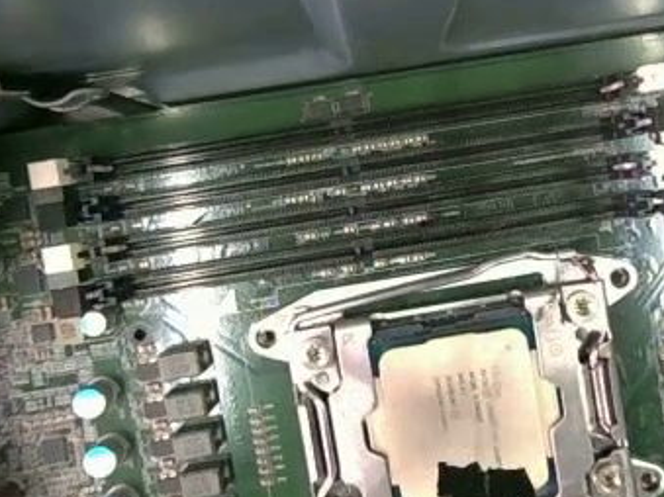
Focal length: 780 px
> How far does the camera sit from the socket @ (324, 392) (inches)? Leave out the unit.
8.2
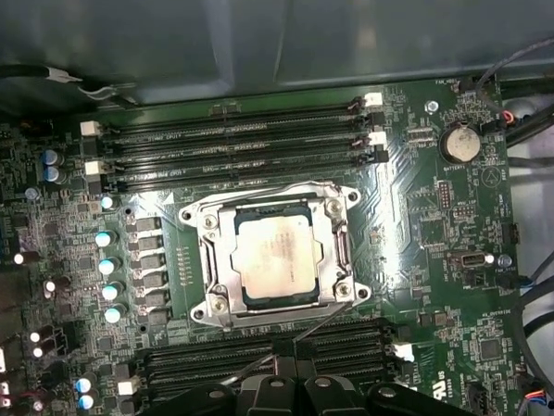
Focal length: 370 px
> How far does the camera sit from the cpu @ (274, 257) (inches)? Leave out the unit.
8.0
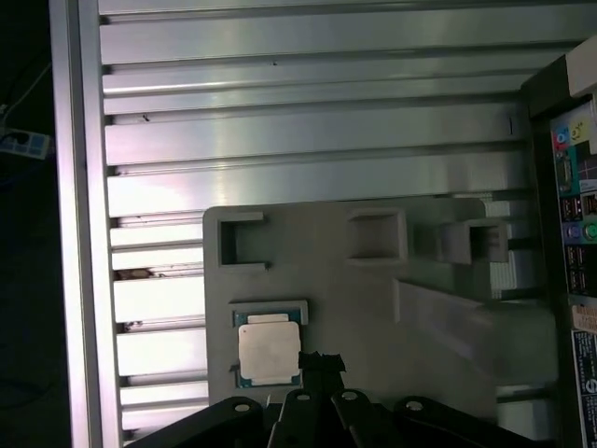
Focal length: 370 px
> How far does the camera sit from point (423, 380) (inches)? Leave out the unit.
11.0
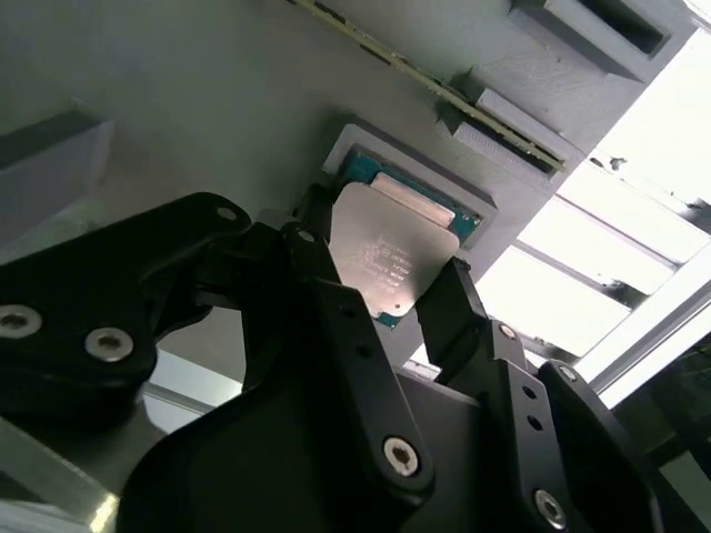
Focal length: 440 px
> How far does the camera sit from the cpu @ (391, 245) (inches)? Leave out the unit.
5.6
